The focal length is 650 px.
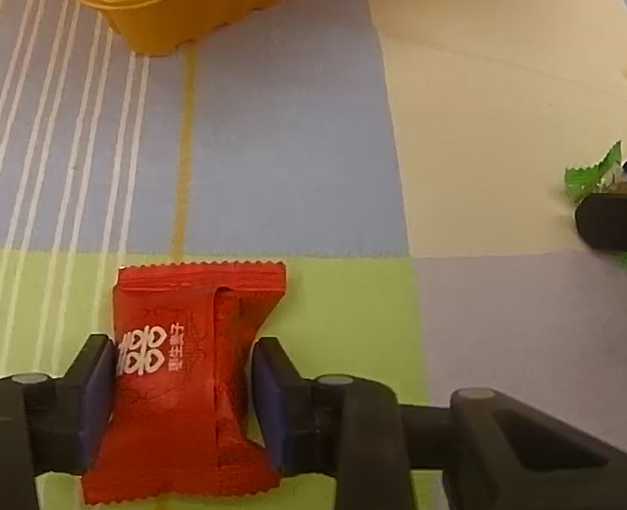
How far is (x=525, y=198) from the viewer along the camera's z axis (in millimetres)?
221

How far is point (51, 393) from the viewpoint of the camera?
10.2 cm

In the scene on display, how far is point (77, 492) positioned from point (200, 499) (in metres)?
0.031

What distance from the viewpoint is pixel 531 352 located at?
195 millimetres

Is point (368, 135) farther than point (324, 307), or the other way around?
point (368, 135)

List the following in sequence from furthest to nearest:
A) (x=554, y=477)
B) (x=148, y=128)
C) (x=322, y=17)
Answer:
(x=322, y=17)
(x=148, y=128)
(x=554, y=477)

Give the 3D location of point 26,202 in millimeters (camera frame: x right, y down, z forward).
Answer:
(-88, -16, 185)

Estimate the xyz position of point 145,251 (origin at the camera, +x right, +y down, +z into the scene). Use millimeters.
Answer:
(-49, -1, 186)

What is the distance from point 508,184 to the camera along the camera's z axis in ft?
0.729

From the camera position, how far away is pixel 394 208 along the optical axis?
0.208m

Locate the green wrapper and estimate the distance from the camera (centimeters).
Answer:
[593, 178], 21.3 centimeters

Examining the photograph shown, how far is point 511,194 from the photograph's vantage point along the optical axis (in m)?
0.220

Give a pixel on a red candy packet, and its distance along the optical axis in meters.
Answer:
(184,382), 0.142 meters

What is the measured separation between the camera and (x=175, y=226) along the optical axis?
191 mm

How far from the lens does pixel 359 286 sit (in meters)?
0.194

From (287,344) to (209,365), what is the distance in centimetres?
4.1

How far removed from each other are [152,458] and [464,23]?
21.0 cm

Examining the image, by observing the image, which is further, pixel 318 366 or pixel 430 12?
pixel 430 12

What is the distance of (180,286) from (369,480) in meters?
0.091
